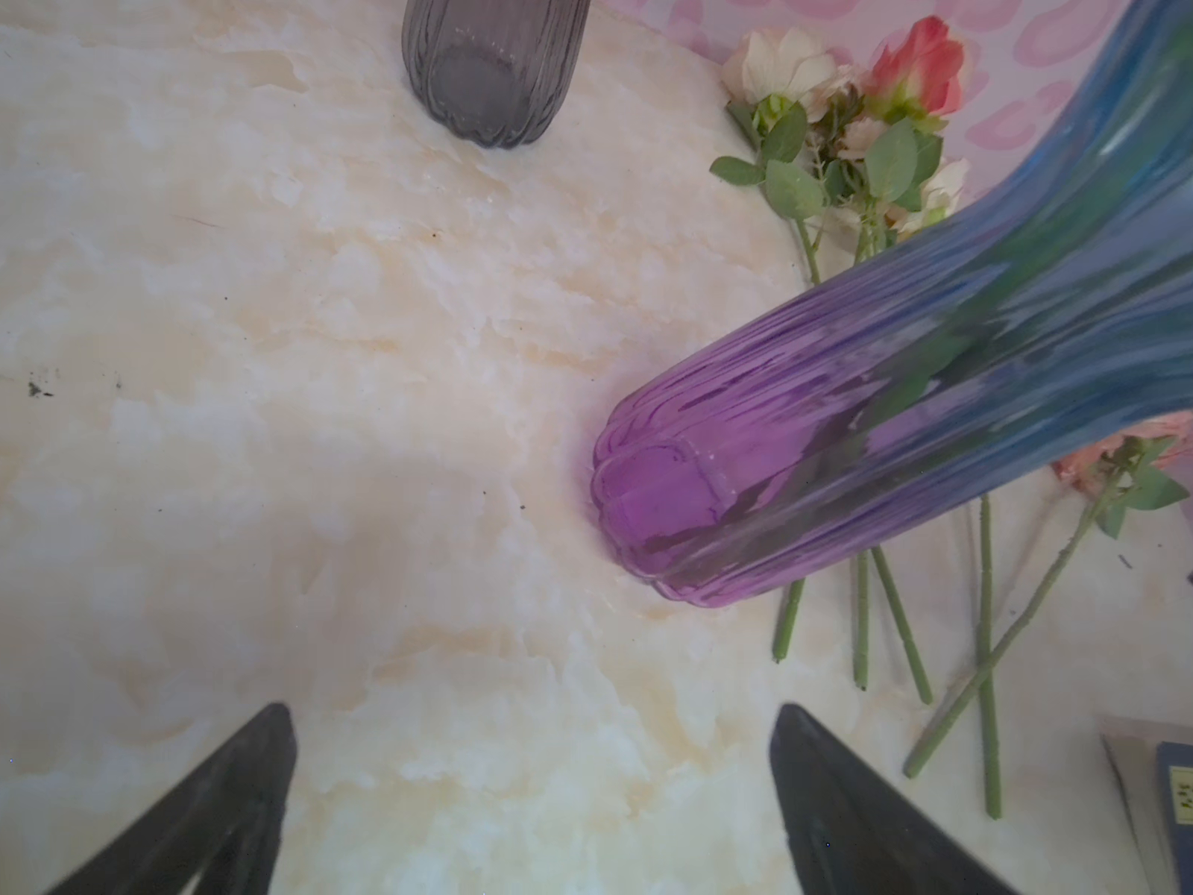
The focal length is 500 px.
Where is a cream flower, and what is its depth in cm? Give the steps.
Pixel: (782, 63)
Endpoints: (732, 55), (834, 82)
Apparent size = √((834 − 732)² + (82 − 55)²) = 106 px
True size ≈ 8.6 cm
Depth = focal length × true size / apparent size = 500 × 8.6 / 106 = 40.6 cm
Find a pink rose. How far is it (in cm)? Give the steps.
Pixel: (921, 72)
Endpoints: (894, 51), (946, 114)
Apparent size = √((946 − 894)² + (114 − 51)²) = 82 px
True size ≈ 6.4 cm
Depth = focal length × true size / apparent size = 500 × 6.4 / 82 = 39.0 cm
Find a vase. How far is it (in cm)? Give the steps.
Pixel: (489, 54)
Endpoints: (408, 73), (572, 73)
Apparent size = 572 − 408 = 164 px
True size ≈ 9.7 cm
Depth = focal length × true size / apparent size = 500 × 9.7 / 164 = 29.6 cm
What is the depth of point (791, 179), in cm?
40.0
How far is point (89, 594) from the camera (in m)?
0.171
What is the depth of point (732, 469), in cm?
17.7
